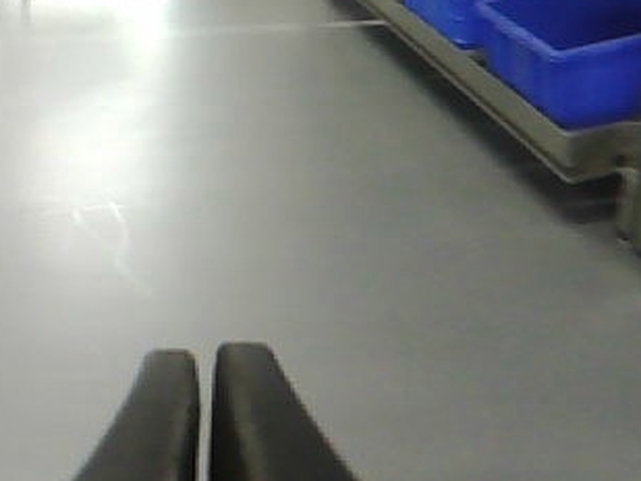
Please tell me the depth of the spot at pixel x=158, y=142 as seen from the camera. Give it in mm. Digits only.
2415
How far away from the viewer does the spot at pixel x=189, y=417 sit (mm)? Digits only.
99
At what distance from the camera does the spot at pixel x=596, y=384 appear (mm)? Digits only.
1693
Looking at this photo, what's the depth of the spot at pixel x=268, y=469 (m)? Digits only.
0.090
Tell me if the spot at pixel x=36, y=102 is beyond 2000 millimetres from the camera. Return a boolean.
true
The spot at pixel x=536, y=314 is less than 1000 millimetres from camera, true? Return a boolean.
false
